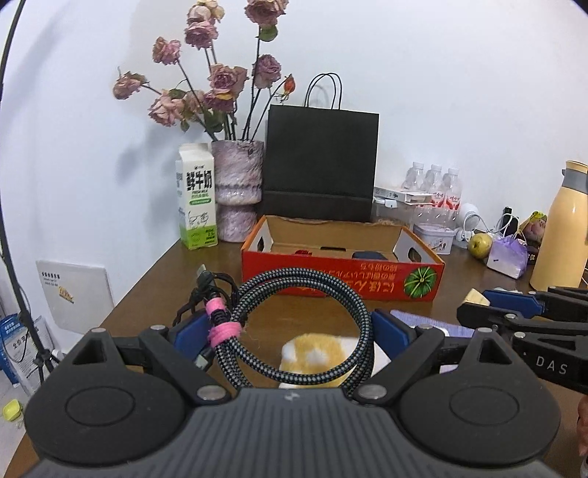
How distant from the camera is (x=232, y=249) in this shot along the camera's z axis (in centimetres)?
59.8

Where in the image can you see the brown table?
[147,287]

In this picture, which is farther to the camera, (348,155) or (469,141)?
(469,141)

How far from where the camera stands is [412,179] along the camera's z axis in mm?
676

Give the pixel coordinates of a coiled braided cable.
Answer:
(301, 327)

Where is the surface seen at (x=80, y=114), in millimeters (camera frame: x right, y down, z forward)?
(-673, -414, 600)

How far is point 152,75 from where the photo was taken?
587 mm

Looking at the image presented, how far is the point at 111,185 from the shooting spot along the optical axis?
68.7 centimetres

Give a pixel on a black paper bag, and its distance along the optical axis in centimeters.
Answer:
(320, 166), 59.0 centimeters

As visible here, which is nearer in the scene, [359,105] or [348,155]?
[348,155]

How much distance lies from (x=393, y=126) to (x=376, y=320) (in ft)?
2.228

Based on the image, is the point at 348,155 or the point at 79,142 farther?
the point at 79,142

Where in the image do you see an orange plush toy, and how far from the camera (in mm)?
[316, 353], 220 mm

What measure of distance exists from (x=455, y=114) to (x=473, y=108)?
7.9cm

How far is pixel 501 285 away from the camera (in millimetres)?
470

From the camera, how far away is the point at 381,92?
2.060ft

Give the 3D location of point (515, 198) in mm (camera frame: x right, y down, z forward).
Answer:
(789, -164, 726)

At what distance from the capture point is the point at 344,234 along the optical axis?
0.612 m

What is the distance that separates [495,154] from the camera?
0.678m

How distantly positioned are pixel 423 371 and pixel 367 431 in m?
0.035

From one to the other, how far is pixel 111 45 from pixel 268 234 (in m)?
0.783

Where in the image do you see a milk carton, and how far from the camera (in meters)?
(197, 206), 0.560 meters

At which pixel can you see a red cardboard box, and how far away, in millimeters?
(381, 283), 406 millimeters
